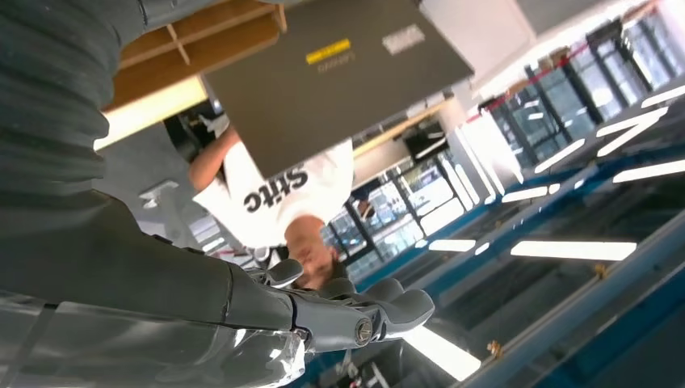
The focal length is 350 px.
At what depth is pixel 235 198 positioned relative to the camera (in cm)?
119.0

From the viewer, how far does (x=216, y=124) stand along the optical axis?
1.29 metres
